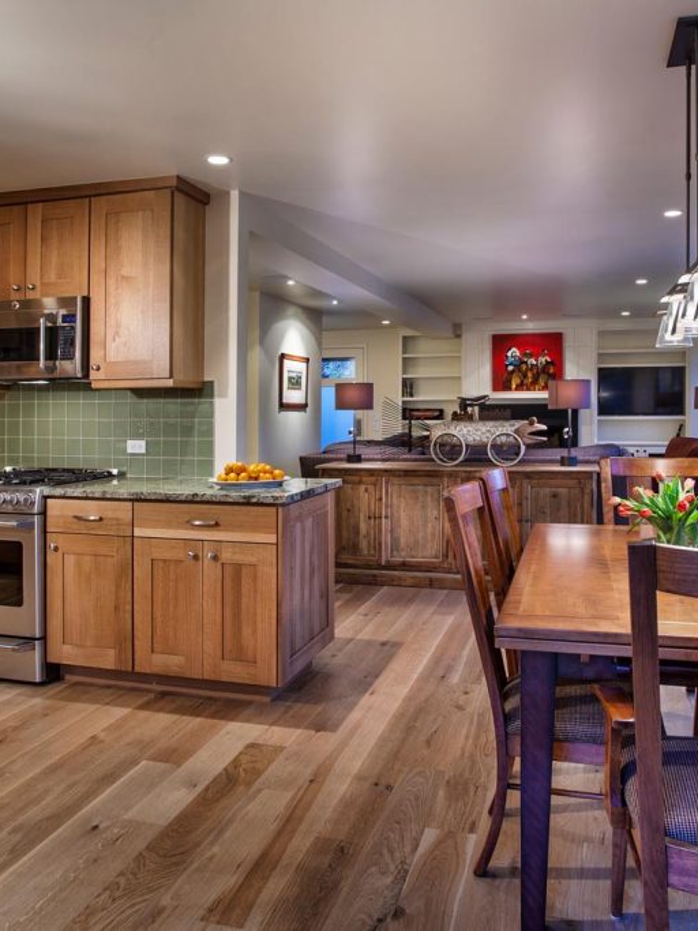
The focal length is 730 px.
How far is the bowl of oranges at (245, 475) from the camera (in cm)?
322.1
